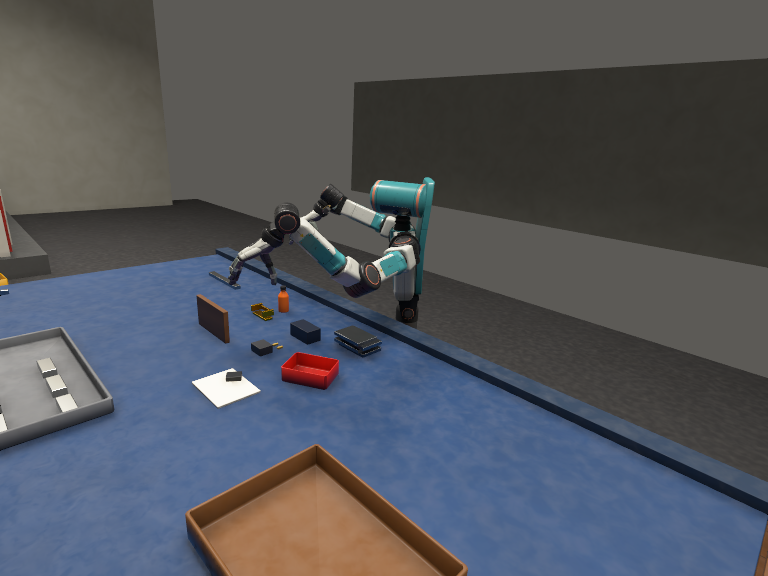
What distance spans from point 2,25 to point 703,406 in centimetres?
1022.2

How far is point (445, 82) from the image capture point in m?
10.511

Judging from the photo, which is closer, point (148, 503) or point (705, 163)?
point (148, 503)

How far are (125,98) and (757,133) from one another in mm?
10653

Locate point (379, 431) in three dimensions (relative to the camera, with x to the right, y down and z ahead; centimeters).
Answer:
(-1.2, 37.2, 116.2)

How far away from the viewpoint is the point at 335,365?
1.380 meters

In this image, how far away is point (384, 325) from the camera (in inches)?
68.40

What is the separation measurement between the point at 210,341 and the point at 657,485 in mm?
1393

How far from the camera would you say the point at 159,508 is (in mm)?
892

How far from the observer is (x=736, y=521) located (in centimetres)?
94.1

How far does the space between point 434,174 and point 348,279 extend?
10375mm

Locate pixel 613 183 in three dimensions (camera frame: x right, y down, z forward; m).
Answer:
(4.277, -1.948, 8.347)

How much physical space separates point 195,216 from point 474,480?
846.4 cm

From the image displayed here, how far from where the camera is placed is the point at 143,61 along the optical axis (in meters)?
8.383

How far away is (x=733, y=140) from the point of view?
7002mm

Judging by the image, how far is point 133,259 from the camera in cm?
557.0

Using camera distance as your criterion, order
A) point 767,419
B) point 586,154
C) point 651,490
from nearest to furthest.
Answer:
1. point 651,490
2. point 767,419
3. point 586,154

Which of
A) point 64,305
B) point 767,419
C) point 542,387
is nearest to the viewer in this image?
point 542,387

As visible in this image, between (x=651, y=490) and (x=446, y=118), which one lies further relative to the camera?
(x=446, y=118)

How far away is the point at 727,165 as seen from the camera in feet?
23.336

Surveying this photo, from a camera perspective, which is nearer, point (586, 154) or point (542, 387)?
point (542, 387)

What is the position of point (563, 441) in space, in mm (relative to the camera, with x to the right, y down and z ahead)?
(467, 399, 1164)

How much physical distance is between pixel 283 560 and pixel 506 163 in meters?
9.983
